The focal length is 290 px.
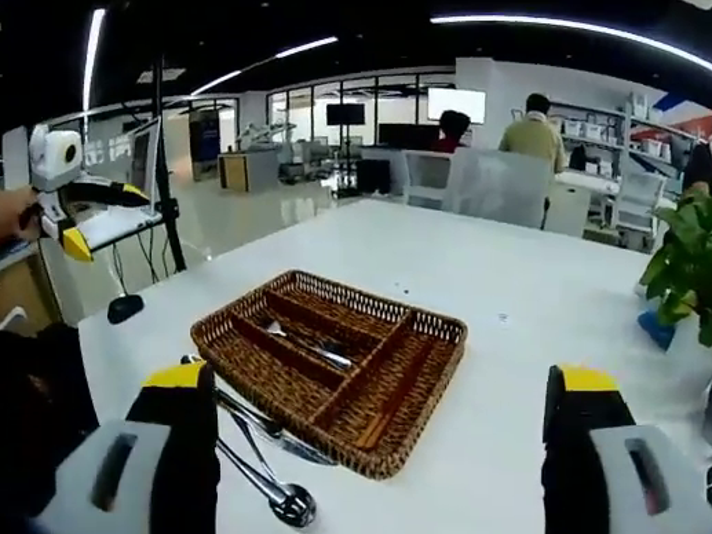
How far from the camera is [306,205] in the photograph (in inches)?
167.96

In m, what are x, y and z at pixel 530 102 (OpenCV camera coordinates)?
(1.356, -1.263, 1.693)

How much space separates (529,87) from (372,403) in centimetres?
516.0

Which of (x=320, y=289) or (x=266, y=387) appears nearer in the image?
(x=266, y=387)

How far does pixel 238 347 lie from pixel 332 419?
0.21 meters

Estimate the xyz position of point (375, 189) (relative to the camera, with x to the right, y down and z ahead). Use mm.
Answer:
(322, -1316, 4789)

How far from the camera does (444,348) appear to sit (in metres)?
0.42

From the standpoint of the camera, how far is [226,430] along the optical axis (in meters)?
0.29

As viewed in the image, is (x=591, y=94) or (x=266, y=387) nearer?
(x=266, y=387)

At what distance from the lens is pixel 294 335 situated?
459mm

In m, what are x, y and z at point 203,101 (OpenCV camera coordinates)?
(-3.494, -3.572, 5.041)

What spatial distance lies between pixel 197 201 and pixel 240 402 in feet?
17.30

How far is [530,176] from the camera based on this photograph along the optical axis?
977 mm

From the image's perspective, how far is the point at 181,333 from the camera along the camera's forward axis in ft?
1.51

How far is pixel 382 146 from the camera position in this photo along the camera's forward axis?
4.58 metres

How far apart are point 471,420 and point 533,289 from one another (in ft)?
1.26

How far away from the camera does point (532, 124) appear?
1627mm

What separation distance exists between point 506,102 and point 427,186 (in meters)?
3.37

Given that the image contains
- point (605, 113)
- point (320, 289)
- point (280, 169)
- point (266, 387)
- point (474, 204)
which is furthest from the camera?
point (280, 169)

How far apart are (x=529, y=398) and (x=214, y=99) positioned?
23.230 feet

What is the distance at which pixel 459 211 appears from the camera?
3.871 ft

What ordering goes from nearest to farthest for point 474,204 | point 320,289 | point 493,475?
point 493,475 → point 320,289 → point 474,204

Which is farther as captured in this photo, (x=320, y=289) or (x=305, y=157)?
(x=305, y=157)
